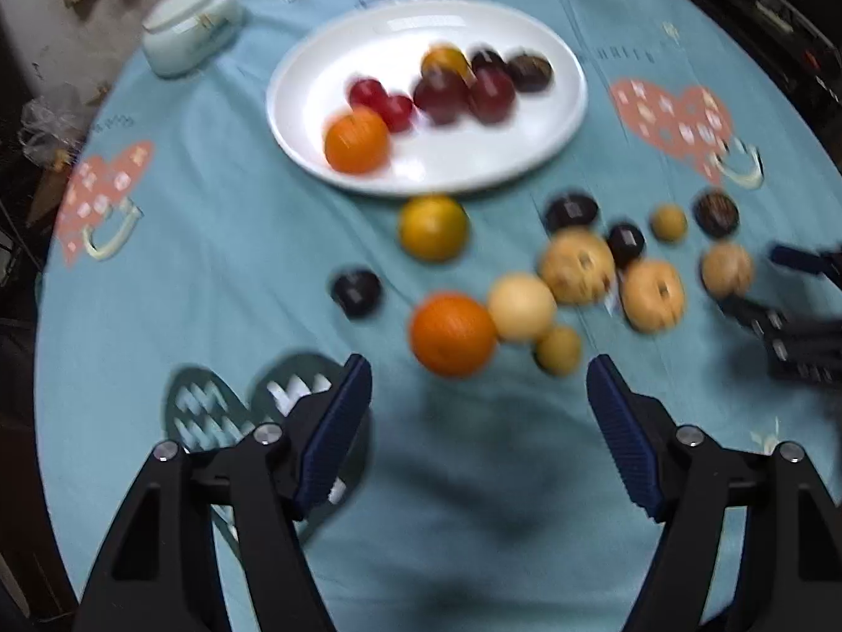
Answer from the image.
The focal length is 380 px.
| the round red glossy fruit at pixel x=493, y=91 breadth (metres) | 0.033 |
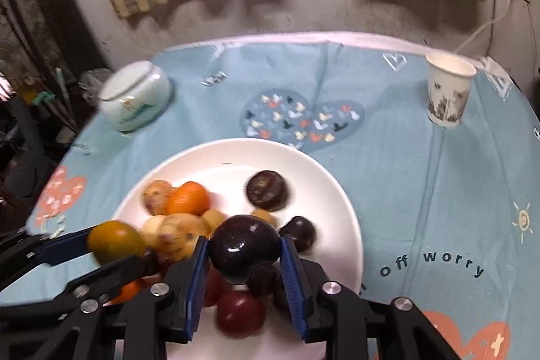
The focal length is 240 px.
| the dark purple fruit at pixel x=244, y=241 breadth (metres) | 0.034 |
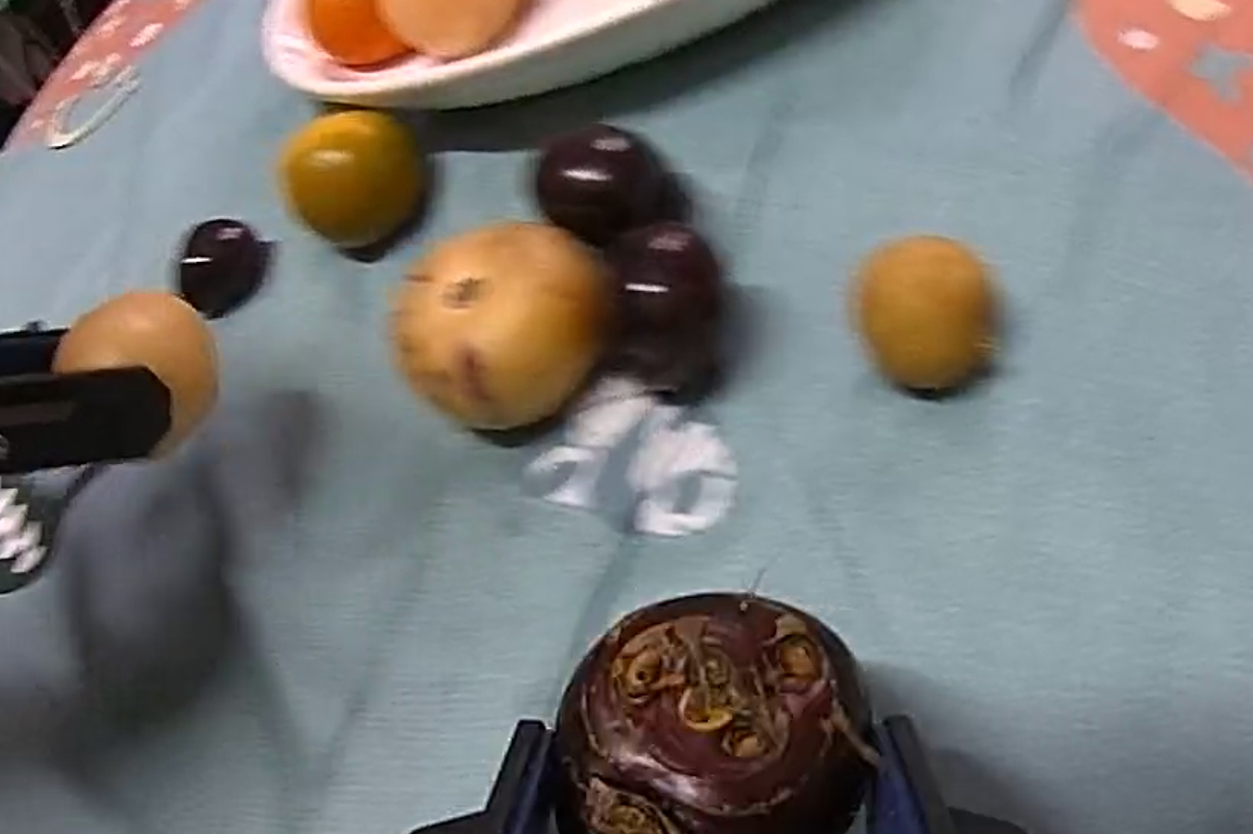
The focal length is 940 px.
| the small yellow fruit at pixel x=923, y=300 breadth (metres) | 0.025 |
